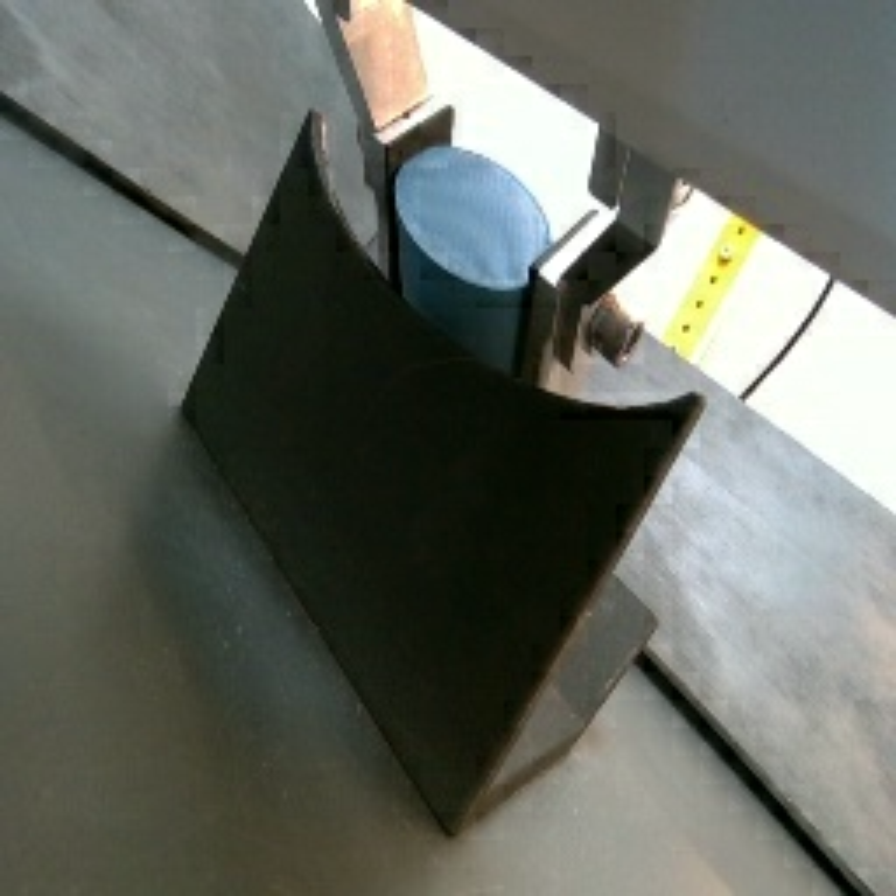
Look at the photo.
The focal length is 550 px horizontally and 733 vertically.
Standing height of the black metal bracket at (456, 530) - 6.6 centimeters
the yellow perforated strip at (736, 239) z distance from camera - 48.2 centimeters
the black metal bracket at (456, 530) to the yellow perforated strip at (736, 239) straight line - 48.0 centimeters
